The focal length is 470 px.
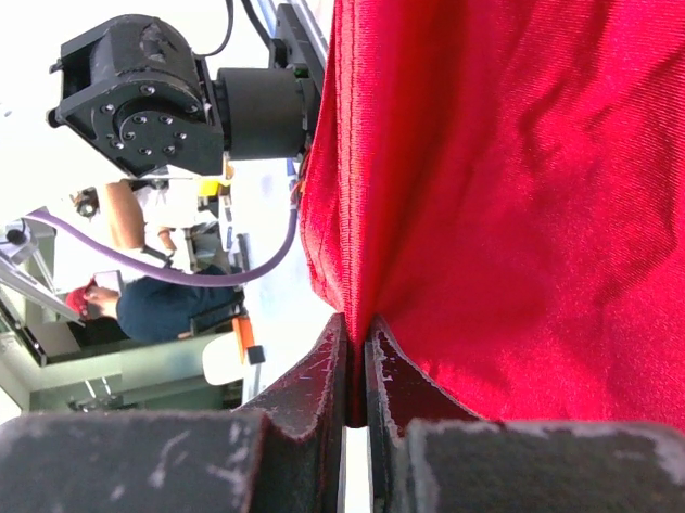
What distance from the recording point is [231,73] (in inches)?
12.43

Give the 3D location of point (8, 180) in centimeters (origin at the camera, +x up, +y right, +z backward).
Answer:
(4.6, -20.3, -29.6)

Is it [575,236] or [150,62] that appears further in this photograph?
[150,62]

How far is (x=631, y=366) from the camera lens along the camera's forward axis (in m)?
0.12

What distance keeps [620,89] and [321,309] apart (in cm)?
31.4

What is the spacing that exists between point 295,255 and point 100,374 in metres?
5.52

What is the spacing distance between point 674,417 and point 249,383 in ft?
2.51

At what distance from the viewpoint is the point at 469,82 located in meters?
0.14

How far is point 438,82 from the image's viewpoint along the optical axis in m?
0.14

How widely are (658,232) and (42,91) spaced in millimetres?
317

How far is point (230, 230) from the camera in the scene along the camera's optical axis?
87.5 cm

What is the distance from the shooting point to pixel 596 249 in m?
0.13

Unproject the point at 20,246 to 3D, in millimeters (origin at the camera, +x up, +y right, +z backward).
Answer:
(15, -505, -764)

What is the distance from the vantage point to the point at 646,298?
121 millimetres

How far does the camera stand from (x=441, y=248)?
15.2cm

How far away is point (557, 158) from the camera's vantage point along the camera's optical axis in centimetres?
14.0

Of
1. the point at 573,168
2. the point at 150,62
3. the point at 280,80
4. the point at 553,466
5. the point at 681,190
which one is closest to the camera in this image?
the point at 553,466

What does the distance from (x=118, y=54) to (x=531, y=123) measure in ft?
0.78

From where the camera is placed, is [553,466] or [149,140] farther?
[149,140]

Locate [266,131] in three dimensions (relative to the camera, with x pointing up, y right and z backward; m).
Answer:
(0.084, -0.051, -0.321)

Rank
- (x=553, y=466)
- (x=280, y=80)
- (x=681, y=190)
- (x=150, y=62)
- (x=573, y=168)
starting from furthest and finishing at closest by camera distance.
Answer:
1. (x=280, y=80)
2. (x=150, y=62)
3. (x=573, y=168)
4. (x=681, y=190)
5. (x=553, y=466)
